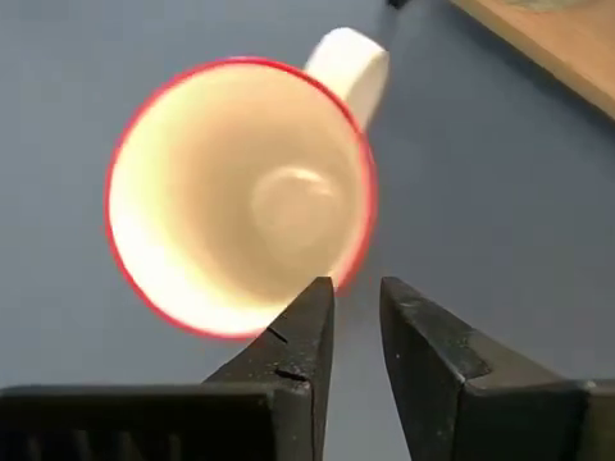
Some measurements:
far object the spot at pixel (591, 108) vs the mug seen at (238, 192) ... The spot at pixel (591, 108)
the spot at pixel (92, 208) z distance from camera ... 27 centimetres
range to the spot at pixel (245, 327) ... 14 centimetres
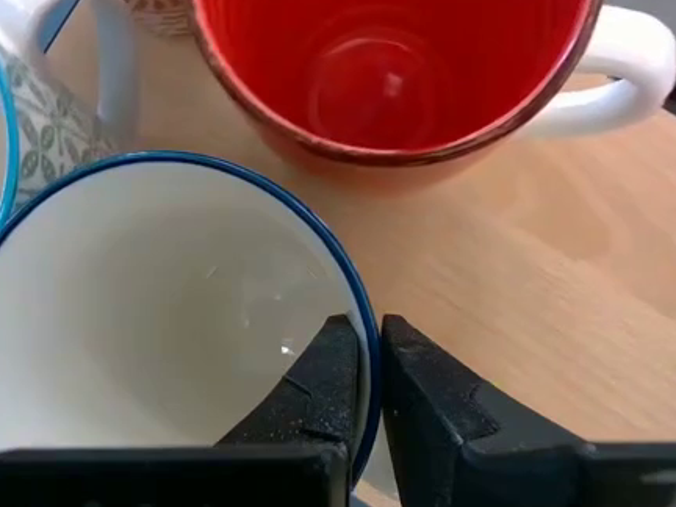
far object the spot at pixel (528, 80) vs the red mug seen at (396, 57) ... The red mug seen at (396, 57)
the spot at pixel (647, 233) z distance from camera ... 21 centimetres
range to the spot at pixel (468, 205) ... 22 centimetres
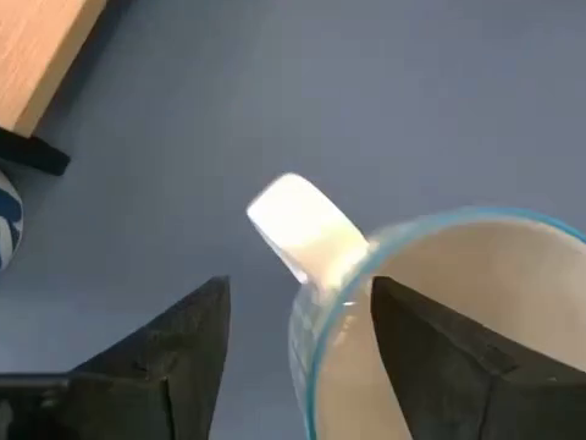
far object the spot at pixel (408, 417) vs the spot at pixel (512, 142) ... The spot at pixel (512, 142)
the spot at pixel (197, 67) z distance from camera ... 19 centimetres
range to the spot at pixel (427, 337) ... 8 centimetres
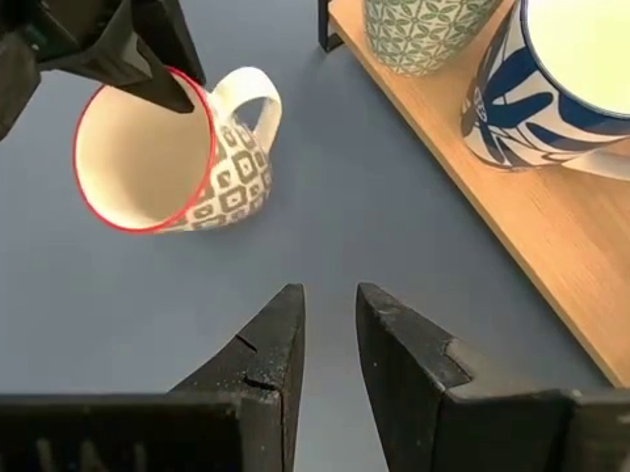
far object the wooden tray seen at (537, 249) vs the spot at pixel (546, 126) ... The wooden tray seen at (537, 249)
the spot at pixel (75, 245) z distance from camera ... 33 centimetres
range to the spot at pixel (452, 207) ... 33 centimetres
